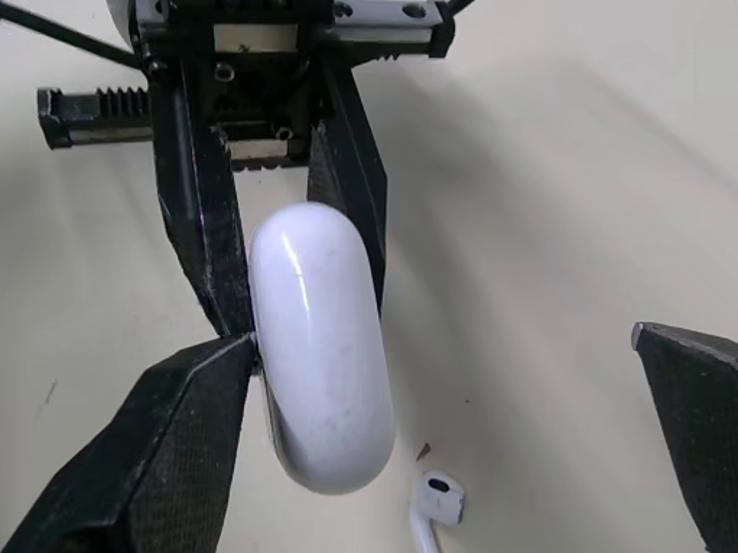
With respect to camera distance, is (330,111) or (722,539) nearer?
(722,539)

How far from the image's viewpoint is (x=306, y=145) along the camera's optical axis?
157 mm

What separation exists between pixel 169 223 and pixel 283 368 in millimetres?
47

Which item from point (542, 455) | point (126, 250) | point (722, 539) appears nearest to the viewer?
point (722, 539)

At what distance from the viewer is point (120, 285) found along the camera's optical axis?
0.261 metres

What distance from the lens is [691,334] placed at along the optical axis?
0.291ft

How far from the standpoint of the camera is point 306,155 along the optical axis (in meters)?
0.159

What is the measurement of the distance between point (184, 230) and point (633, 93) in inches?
9.01

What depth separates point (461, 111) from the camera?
0.894ft

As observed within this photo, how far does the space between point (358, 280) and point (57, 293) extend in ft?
0.726

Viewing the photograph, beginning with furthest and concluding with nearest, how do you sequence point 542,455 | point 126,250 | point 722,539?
1. point 126,250
2. point 542,455
3. point 722,539

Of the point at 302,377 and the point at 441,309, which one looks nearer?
the point at 302,377

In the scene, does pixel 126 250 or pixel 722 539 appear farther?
pixel 126 250

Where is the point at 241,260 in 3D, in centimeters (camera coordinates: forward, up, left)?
(11.3, 0.3, 2.5)

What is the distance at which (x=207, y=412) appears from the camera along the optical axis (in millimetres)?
79

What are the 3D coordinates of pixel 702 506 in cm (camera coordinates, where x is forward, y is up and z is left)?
(7.7, -3.3, -4.8)

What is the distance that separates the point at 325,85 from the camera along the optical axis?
141 millimetres

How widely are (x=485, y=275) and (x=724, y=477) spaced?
0.160m

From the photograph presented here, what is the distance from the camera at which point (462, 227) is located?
24.3 cm

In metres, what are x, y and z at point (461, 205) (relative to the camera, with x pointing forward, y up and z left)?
(0.248, 0.031, -0.041)

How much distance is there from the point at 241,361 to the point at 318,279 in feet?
0.059

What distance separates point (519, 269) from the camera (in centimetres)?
22.8

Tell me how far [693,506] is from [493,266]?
6.15 inches
